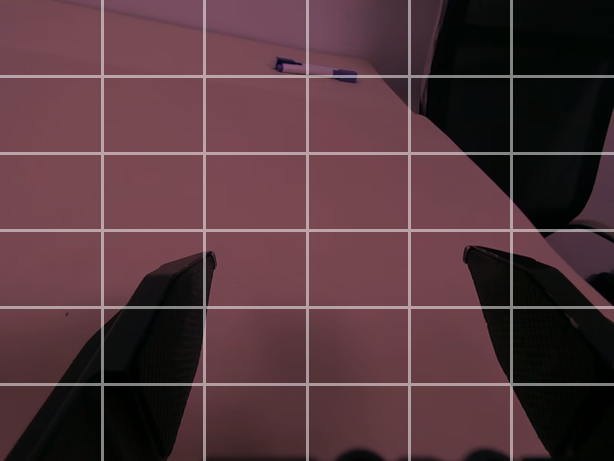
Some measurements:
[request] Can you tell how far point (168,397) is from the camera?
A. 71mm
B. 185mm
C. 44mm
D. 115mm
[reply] A.
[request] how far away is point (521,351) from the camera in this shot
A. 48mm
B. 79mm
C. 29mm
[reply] B.
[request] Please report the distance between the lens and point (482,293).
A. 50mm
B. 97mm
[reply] B.
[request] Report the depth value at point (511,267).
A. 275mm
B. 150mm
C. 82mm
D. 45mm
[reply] C.
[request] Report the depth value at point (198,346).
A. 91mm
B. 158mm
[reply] A.
